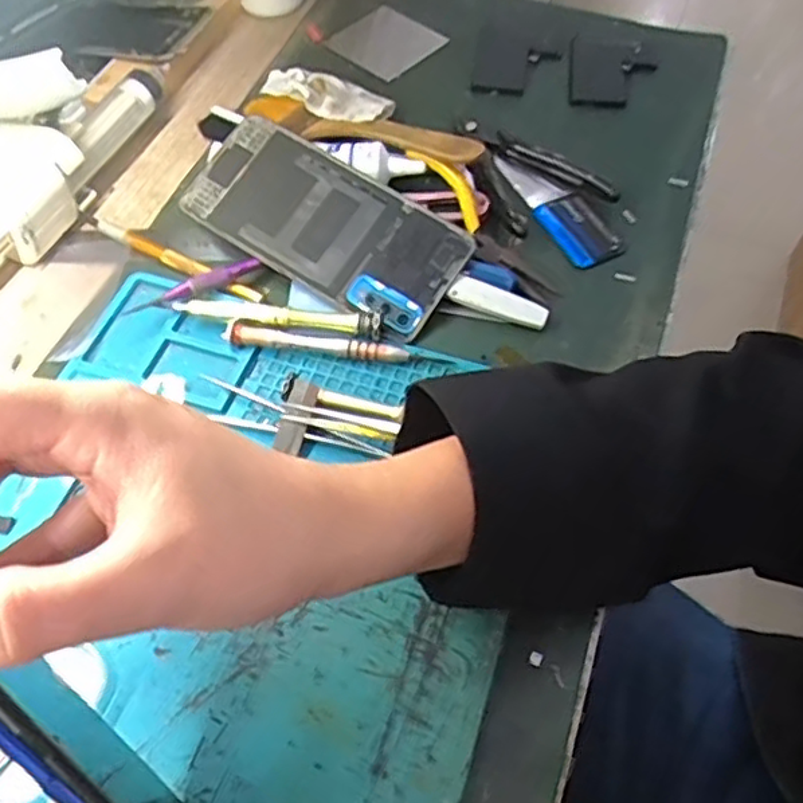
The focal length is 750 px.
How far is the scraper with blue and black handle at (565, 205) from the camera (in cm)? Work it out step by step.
Edges: (496, 154), (597, 265)
Real size ≈ 9.2 cm
Size in pixels = √((597 − 496)² + (265 − 154)²) = 150 px
Depth = focal length × real size / size in pixels = 750 × 9.2 / 150 = 46.0 cm
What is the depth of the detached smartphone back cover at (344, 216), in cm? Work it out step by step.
Edges: (210, 159), (445, 293)
Real size ≈ 15.2 cm
Size in pixels = √((445 − 210)² + (293 − 159)²) = 271 px
Depth = focal length × real size / size in pixels = 750 × 15.2 / 271 = 42.1 cm
